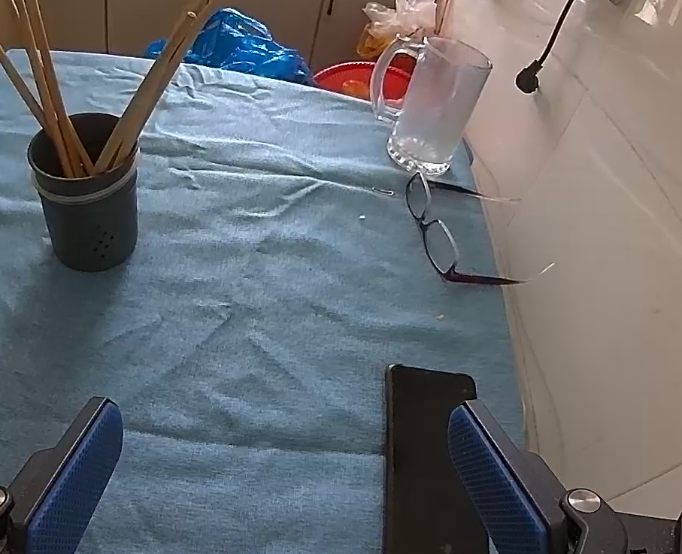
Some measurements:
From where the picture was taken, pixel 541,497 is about 79 millimeters away.
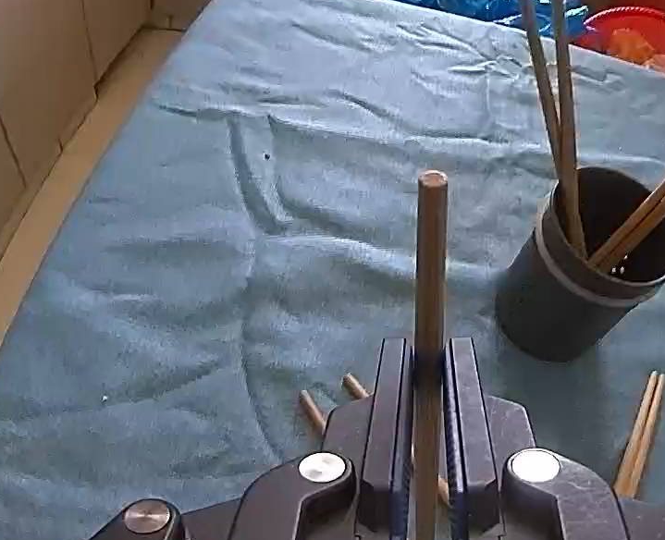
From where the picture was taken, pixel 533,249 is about 298 millimeters away.
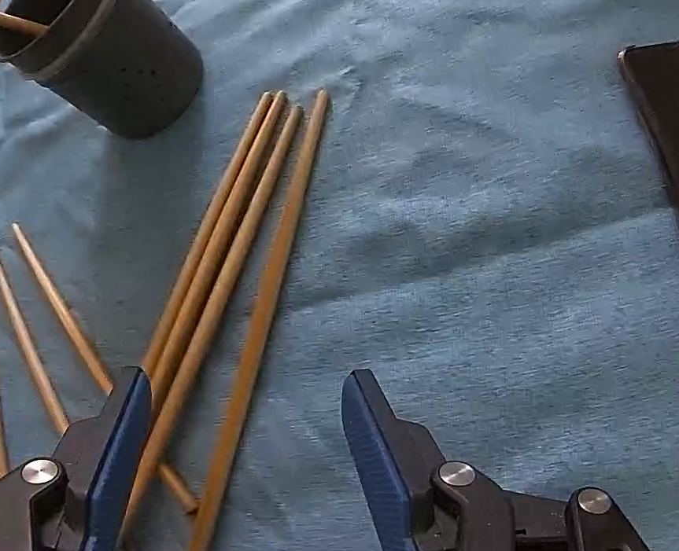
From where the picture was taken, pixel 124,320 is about 229 millimeters away.
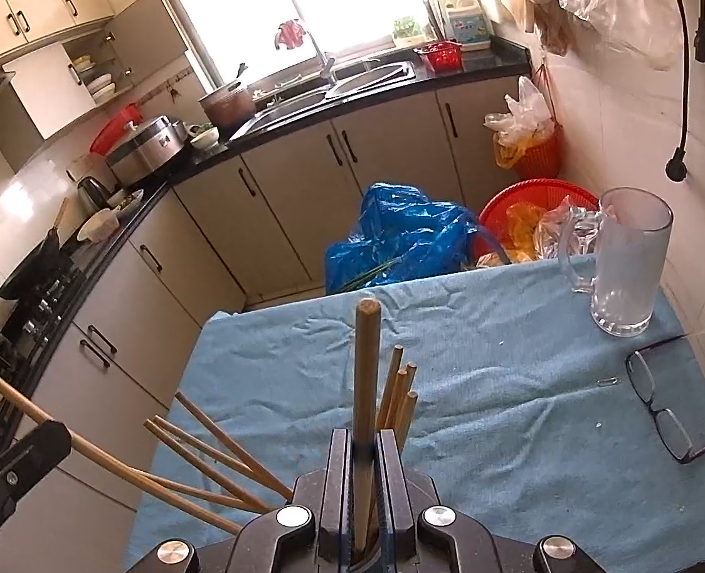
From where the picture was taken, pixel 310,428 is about 419 millimeters away.
